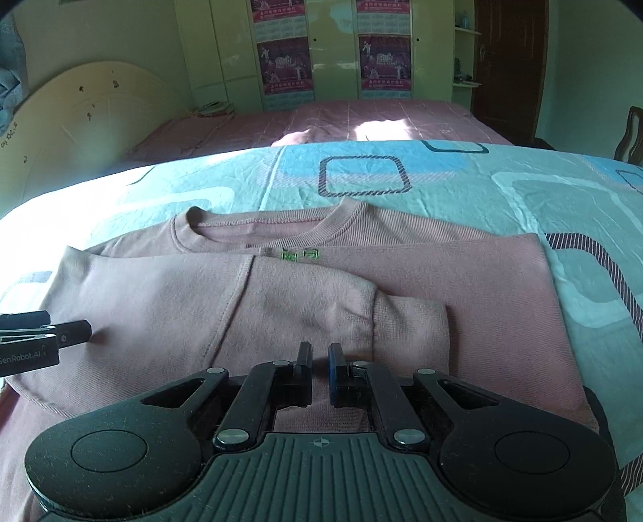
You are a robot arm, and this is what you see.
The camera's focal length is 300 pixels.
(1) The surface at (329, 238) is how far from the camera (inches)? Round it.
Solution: 10 inches.
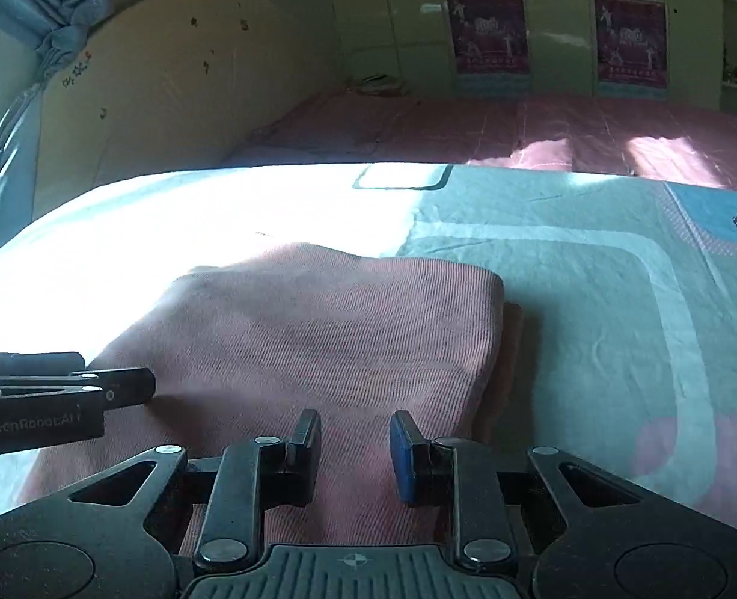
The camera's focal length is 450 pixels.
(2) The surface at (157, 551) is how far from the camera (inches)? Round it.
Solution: 2 inches.
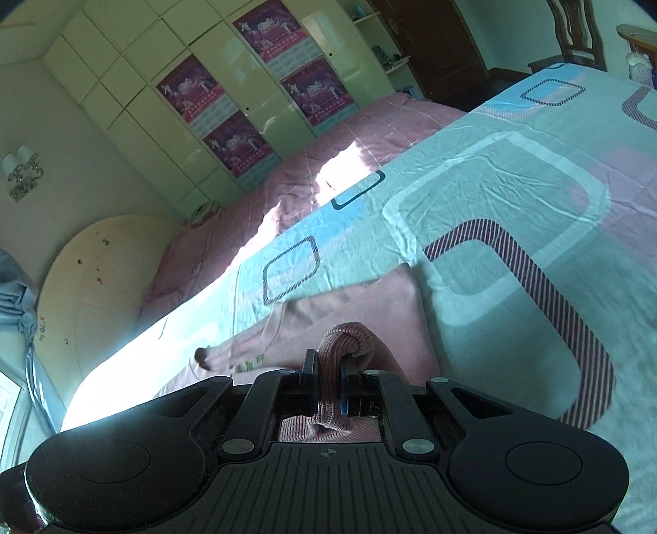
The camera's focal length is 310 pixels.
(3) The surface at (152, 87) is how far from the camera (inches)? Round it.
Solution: 67 inches.
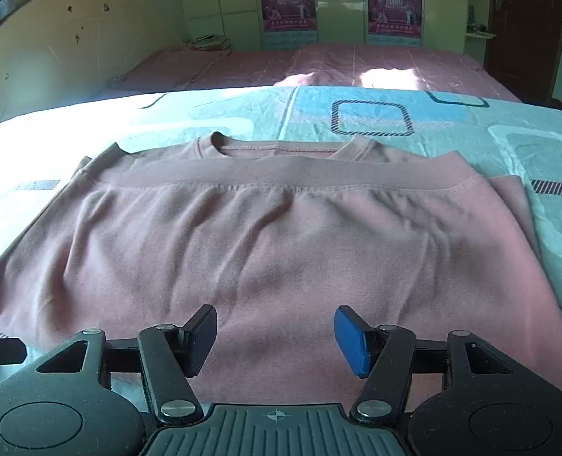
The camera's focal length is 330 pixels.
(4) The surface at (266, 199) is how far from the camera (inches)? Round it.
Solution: 11 inches.
